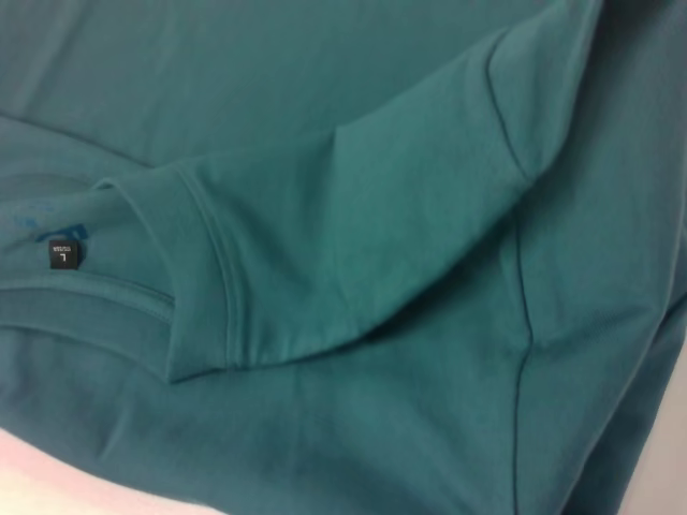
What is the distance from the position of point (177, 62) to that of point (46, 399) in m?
0.18

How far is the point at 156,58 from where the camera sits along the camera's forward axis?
356mm

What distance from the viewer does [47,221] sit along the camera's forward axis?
303 mm

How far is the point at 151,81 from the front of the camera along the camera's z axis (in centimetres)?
34.8

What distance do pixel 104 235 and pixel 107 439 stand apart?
0.09 meters

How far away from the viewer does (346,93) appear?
11.94 inches

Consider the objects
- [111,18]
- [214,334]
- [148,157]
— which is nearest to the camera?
[214,334]

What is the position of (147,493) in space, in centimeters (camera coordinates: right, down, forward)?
(-7.6, 8.8, 24.6)

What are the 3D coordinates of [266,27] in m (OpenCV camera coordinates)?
(-0.043, -0.121, 0.341)

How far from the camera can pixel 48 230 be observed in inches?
11.90

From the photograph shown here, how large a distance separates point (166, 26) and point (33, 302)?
0.17m

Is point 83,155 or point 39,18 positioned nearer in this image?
point 83,155

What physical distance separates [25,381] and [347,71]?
19.8 cm

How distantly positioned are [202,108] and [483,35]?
14.0cm

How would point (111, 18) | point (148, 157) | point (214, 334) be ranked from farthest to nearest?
1. point (111, 18)
2. point (148, 157)
3. point (214, 334)

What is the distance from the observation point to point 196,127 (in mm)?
323

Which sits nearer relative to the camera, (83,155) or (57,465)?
(57,465)

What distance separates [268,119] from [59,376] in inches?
5.78

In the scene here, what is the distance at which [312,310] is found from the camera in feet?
0.84

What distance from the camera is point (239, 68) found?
333mm

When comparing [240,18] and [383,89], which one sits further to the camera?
[240,18]

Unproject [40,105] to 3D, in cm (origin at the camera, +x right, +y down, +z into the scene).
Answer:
(-17.0, -8.4, 36.1)

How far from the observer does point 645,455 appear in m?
0.20
